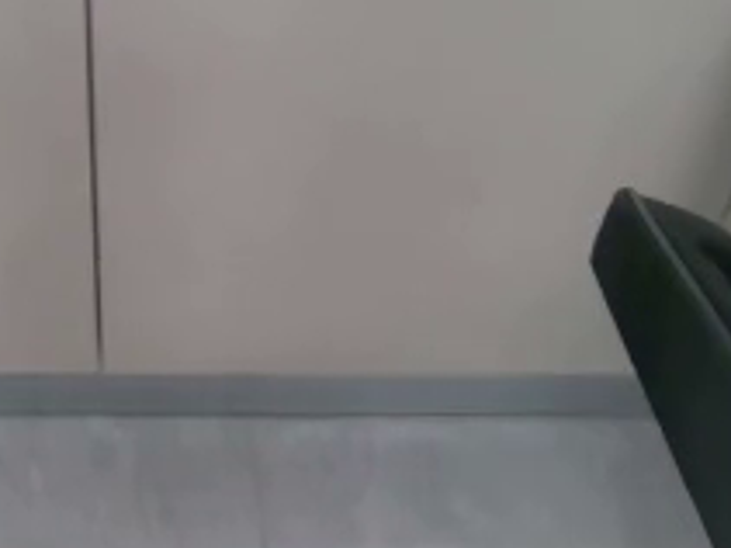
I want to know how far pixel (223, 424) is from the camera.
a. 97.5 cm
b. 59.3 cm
a. 97.5 cm
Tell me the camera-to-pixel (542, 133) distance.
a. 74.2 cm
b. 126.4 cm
a. 74.2 cm
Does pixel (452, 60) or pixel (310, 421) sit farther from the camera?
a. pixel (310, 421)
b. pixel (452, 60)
a. pixel (310, 421)
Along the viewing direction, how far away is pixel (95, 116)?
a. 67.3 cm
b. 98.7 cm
a. 67.3 cm
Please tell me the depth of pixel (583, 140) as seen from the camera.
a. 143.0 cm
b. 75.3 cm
b. 75.3 cm
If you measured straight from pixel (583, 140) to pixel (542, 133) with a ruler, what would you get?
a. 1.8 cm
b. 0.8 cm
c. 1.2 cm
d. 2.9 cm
d. 2.9 cm
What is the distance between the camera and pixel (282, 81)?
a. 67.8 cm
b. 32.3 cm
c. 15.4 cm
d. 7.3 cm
a. 67.8 cm
